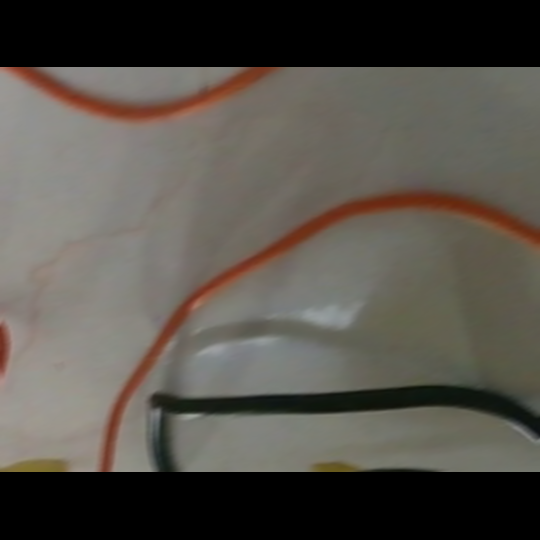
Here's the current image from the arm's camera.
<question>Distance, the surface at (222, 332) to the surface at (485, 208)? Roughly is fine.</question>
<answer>4 centimeters</answer>
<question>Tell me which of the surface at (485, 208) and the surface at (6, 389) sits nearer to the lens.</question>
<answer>the surface at (485, 208)</answer>
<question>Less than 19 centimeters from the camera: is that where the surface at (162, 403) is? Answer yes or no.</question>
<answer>yes</answer>
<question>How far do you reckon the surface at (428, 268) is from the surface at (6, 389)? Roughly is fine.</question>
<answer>8 centimeters</answer>
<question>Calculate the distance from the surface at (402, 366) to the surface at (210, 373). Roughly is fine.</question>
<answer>3 centimeters</answer>
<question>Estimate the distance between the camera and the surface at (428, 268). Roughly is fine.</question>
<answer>9 centimeters</answer>
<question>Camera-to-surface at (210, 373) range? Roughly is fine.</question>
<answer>11 centimeters</answer>
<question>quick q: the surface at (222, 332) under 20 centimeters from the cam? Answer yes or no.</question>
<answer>yes</answer>
